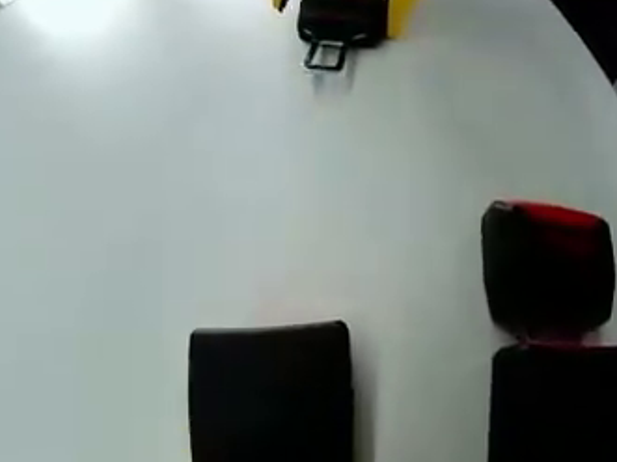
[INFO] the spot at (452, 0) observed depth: 0.248 m
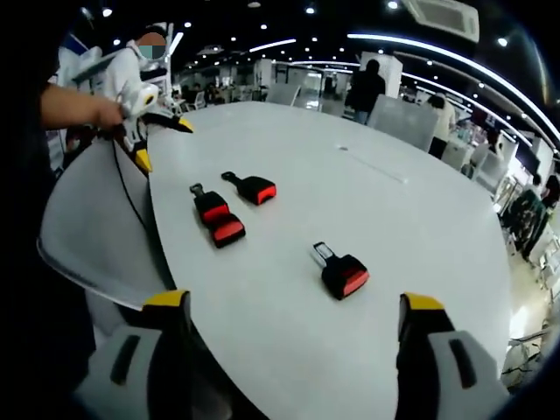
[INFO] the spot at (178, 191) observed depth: 0.372 m
